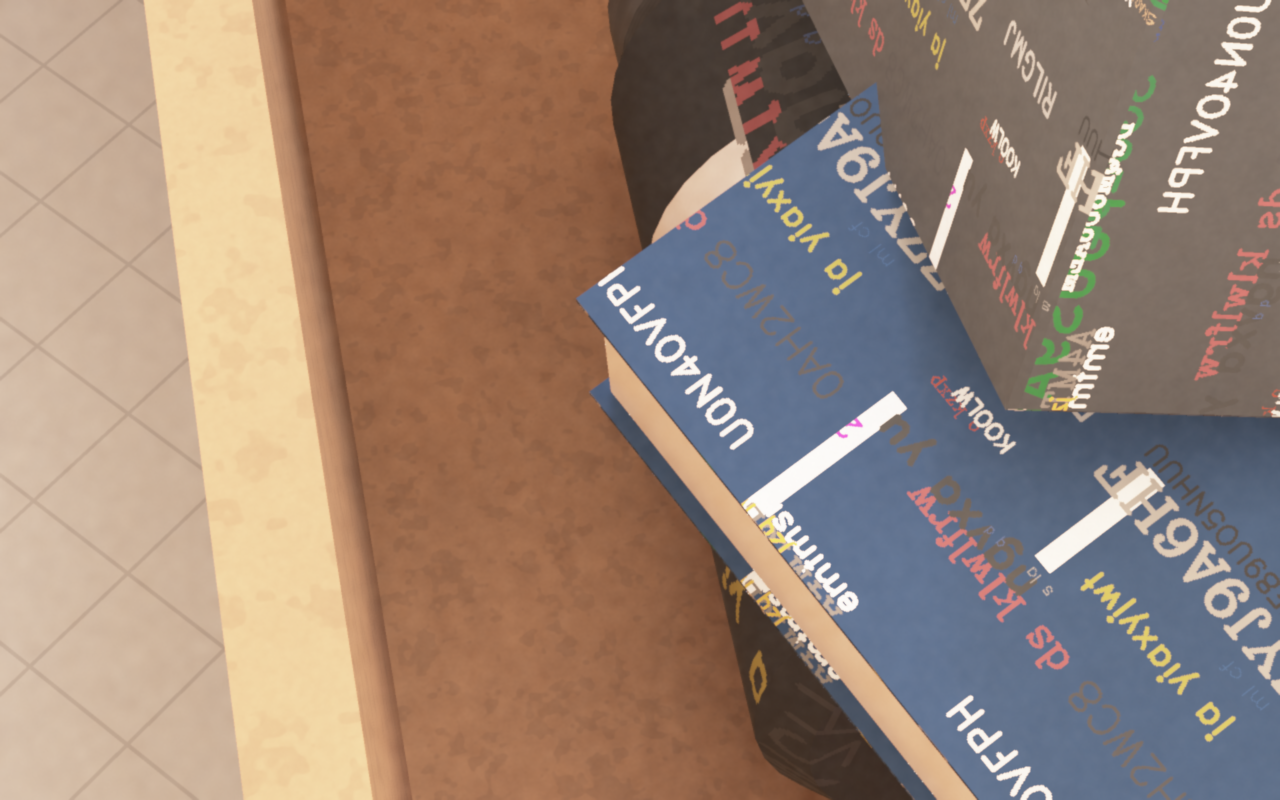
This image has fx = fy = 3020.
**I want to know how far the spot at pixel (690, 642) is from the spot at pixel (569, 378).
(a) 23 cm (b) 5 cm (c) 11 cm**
(b)

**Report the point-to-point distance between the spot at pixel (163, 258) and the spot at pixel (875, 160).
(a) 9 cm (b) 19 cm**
(b)

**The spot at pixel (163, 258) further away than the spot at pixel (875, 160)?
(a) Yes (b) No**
(a)

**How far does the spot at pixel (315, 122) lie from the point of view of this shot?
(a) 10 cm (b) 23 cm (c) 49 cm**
(c)

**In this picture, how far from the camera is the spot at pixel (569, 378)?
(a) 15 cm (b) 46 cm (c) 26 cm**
(b)

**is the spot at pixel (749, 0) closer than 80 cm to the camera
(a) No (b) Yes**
(b)

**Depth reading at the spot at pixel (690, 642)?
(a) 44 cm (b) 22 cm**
(a)

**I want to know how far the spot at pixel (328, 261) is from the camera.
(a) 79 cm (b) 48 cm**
(b)

